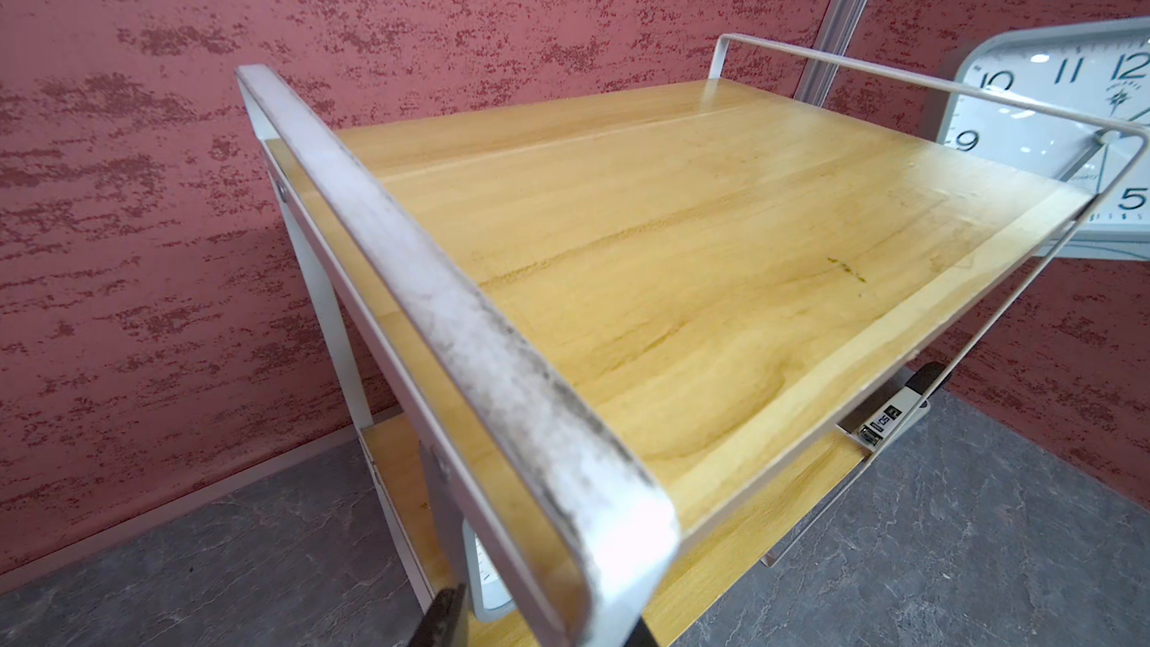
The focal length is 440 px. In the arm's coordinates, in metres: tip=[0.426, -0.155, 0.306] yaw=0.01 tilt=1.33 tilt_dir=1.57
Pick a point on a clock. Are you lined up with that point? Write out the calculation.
Clock: pixel (1047, 66)
Where the gripper would land if lowered straight down: (530, 604)
Offset right in the picture ≈ 0.261 m
Offset up in the picture ≈ 0.219 m
Picture right, in the arm's axes = (cos(yaw), sin(yaw)) = (cos(0.01), sin(0.01)) = (1.000, 0.010)
Picture up, in the arm's axes = (-sin(yaw), cos(yaw)) = (-0.010, 1.000)
Move = offset right * picture right + offset up * picture up = 0.261 * (1.000, 0.010) + 0.219 * (-0.010, 1.000) = (0.259, 0.222) m
Target = tip + move = (0.426, -0.155) + (0.259, 0.222) = (0.685, 0.067) m
Length of the move = sqrt(0.259^2 + 0.222^2) = 0.341 m
Lined up (within 0.02 m)? 0.341 >= 0.02, so no
